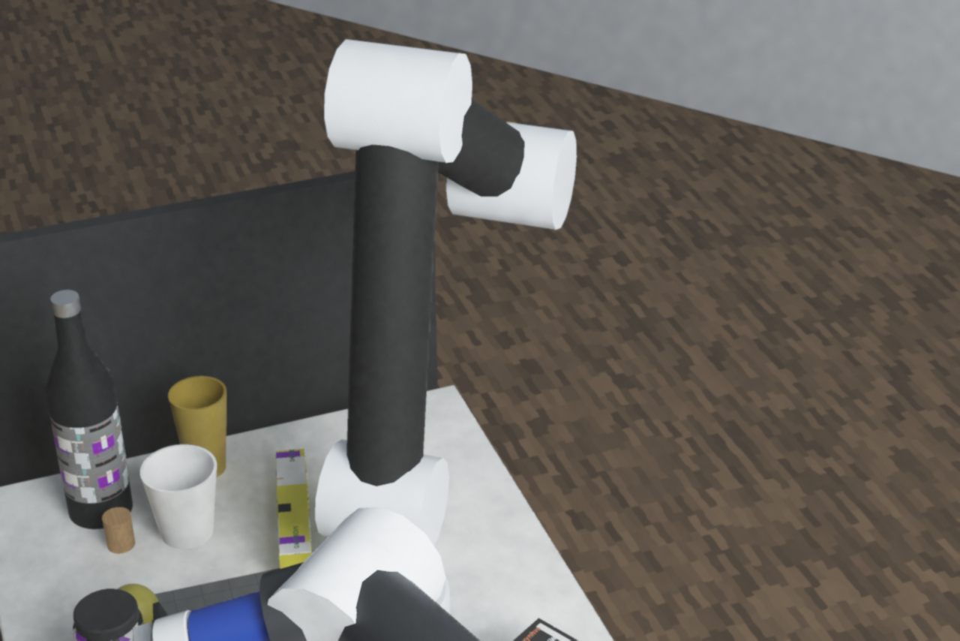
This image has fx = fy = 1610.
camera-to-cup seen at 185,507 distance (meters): 1.82
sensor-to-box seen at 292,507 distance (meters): 1.85
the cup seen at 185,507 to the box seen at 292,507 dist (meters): 0.12
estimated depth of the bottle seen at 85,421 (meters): 1.81
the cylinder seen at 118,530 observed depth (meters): 1.84
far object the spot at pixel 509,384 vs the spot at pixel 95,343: spot at pixel 509,384
